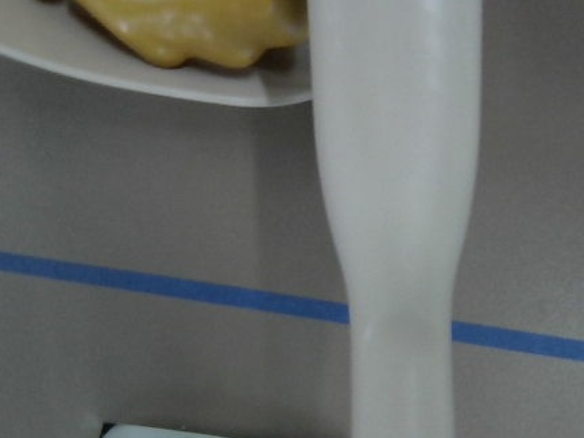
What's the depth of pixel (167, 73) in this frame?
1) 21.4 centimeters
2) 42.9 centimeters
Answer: 1
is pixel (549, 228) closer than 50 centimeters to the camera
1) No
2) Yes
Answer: 2
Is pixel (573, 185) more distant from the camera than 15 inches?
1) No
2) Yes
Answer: 1
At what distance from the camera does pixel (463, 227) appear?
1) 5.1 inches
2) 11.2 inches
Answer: 1
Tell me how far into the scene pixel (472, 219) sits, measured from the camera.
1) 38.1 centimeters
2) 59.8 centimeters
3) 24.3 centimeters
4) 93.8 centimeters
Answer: 3
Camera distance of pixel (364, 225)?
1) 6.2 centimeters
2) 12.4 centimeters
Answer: 2
